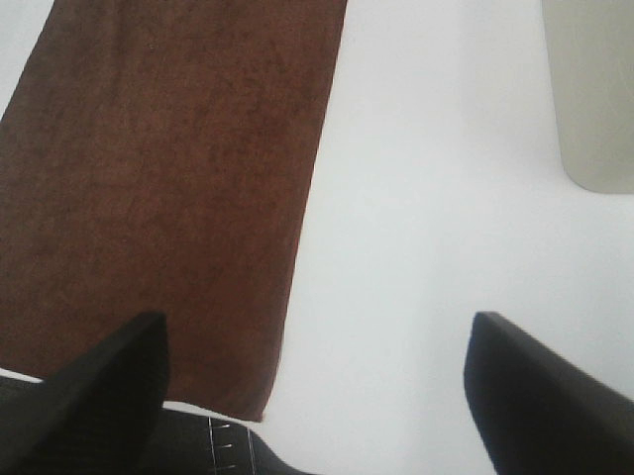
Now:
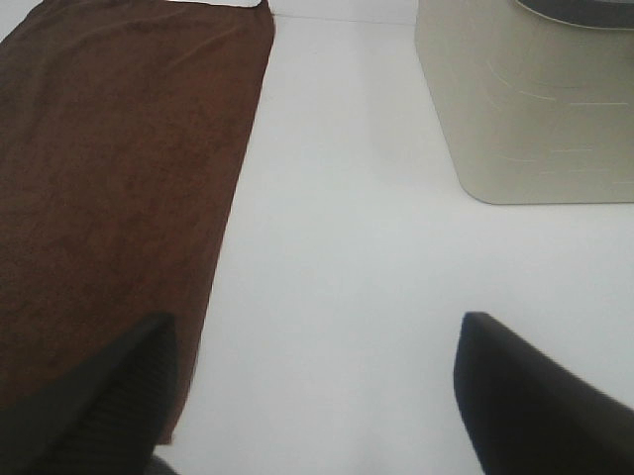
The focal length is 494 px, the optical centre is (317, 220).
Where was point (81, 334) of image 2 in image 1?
[183, 316]
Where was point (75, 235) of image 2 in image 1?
[168, 212]
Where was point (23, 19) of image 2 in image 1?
out of view
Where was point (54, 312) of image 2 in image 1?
[159, 292]
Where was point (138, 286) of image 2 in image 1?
[227, 270]
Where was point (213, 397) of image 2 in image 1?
[296, 384]
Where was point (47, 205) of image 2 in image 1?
[139, 178]
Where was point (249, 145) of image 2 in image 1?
[328, 108]
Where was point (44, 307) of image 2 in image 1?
[149, 286]
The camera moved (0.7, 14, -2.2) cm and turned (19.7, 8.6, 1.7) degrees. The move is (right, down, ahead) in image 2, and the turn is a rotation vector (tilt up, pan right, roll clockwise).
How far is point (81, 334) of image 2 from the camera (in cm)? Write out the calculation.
Match in image 1: (183, 316)
Lens distortion: small
With the camera's turn undone = (183, 316) rotated by (-19.7, -8.6, -1.7) degrees = (78, 533)
Shift in y = 533 - 334 = 199 px
Pixels from centre = 533 - 220 = 313 px
Depth = (focal length * move down - pixels from centre * move ahead) / shift = (494 * 14 - 313 * (-2.2)) / 199 = (6916 - (-688.6)) / 199 = 7604.6 / 199 = 38.2 cm
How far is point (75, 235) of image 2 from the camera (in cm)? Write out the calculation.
Match in image 1: (168, 212)
Lens distortion: small
With the camera's turn undone = (168, 212) rotated by (-19.7, -8.6, -1.7) degrees = (73, 400)
Shift in y = 400 - 235 = 165 px
Pixels from centre = 400 - 220 = 180 px
Depth = (focal length * move down - pixels from centre * move ahead) / shift = (494 * 14 - 180 * (-2.2)) / 165 = (6916 - (-396)) / 165 = 7312 / 165 = 44.3 cm
